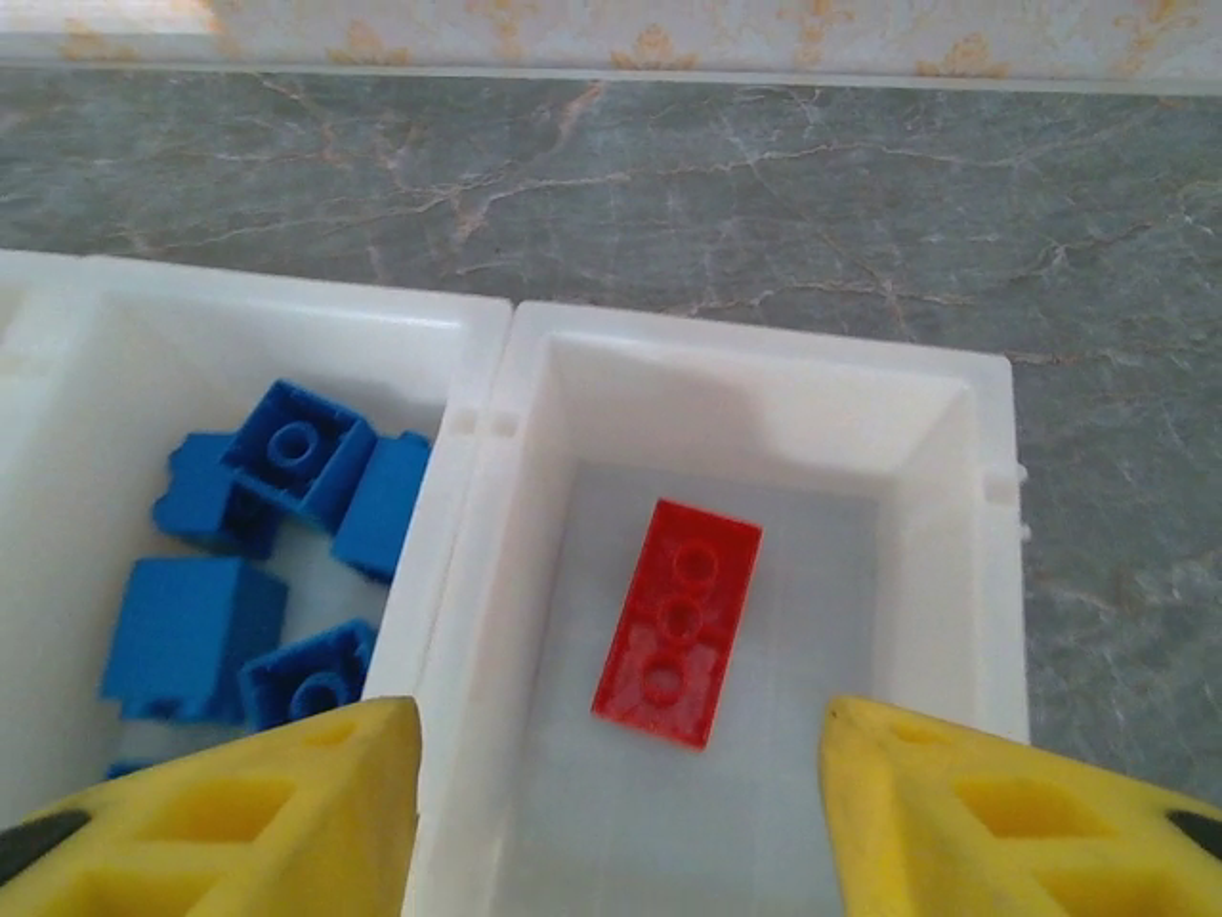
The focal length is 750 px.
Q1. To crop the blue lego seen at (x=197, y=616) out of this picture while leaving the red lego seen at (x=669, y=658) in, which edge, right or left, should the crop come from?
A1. left

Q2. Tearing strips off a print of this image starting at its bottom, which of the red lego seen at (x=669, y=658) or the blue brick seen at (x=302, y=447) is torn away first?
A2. the red lego

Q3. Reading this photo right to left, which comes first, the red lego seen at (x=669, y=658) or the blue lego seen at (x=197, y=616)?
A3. the red lego

